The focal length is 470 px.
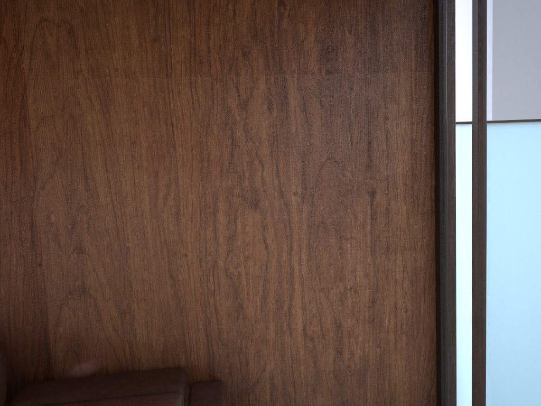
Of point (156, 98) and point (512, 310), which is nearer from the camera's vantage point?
point (512, 310)

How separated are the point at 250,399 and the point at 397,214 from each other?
1044 millimetres

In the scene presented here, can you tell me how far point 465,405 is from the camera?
1.96 meters

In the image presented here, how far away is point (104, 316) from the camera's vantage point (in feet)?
6.37

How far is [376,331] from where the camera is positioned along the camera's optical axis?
2.11 metres

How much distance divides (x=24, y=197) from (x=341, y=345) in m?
1.47

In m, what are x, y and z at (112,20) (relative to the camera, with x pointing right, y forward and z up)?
(-0.65, 1.84, 0.73)

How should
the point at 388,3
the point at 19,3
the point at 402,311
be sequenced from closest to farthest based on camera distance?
the point at 19,3 < the point at 388,3 < the point at 402,311

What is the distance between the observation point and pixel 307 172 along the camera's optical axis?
200cm

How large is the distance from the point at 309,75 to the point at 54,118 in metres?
1.04

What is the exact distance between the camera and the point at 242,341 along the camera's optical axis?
6.67ft

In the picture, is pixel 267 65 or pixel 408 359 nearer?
pixel 267 65

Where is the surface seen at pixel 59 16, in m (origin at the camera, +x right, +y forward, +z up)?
(-0.84, 1.81, 0.73)

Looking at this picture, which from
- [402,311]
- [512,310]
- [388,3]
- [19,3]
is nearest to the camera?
[512,310]

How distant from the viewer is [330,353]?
2091 millimetres

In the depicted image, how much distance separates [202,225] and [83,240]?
0.48m

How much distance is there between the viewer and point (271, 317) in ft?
6.69

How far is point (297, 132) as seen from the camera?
198 centimetres

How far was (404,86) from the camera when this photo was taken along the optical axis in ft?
6.62

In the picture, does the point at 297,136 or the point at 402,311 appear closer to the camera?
the point at 297,136

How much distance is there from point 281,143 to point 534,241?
1.01 metres

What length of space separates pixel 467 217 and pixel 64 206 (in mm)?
1607

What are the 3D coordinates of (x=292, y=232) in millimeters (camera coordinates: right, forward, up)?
(61, 2016, -117)
